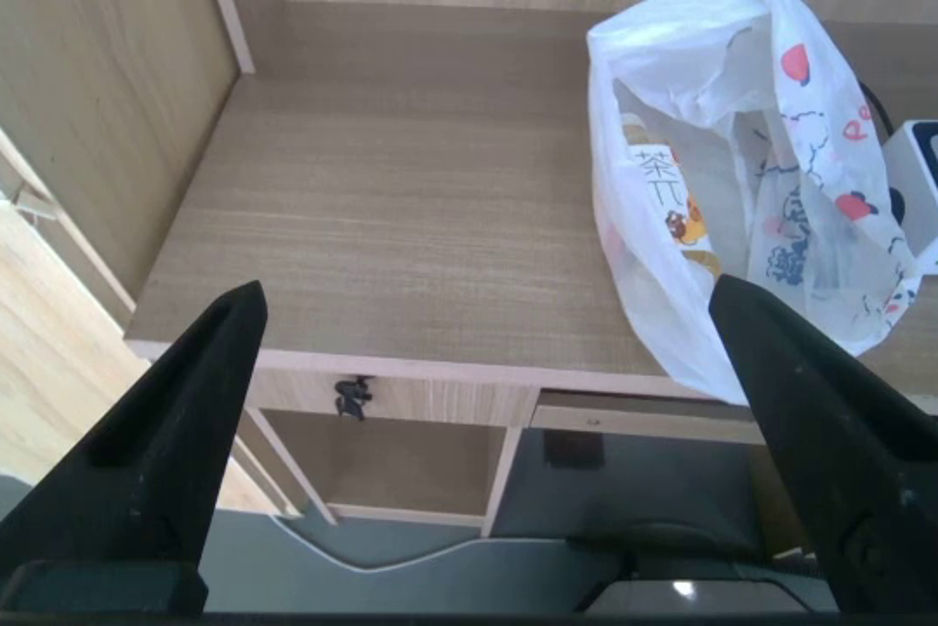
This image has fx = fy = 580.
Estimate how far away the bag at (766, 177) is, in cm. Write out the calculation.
Actual size ≈ 22.8 cm
Endpoints: (597, 234), (879, 140)
Size in pixels = √((879 - 597)² + (234 - 140)²) = 297 px
Distance from the camera = focal length · actual size / size in pixels = 580 · 22.8 / 297 = 44.5 cm
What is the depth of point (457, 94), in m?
0.580
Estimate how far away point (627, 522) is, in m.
1.051
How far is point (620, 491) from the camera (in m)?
1.078
